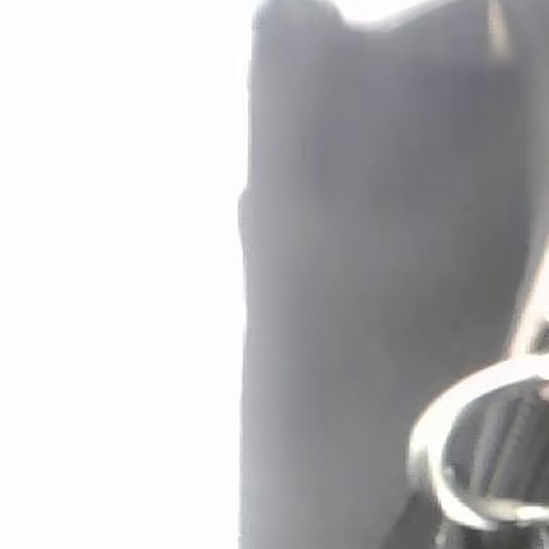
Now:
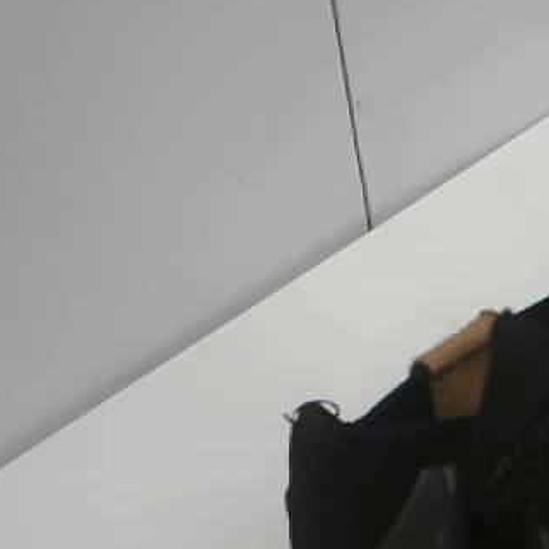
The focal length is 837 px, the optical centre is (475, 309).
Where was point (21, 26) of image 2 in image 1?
out of view
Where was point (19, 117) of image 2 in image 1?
out of view
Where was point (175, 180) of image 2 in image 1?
out of view
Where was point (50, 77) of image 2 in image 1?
out of view
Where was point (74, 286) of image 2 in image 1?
out of view
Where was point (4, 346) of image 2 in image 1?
out of view
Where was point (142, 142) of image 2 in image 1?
out of view
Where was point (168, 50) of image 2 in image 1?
out of view
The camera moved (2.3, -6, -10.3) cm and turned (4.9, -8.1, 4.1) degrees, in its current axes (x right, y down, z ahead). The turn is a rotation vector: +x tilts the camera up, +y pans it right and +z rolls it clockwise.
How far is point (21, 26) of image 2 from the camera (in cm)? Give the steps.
In image 1: out of view, so can't triangulate
Depth: about 37.0 cm
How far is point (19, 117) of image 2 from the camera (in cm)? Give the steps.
In image 1: out of view, so can't triangulate
Depth: about 38.1 cm
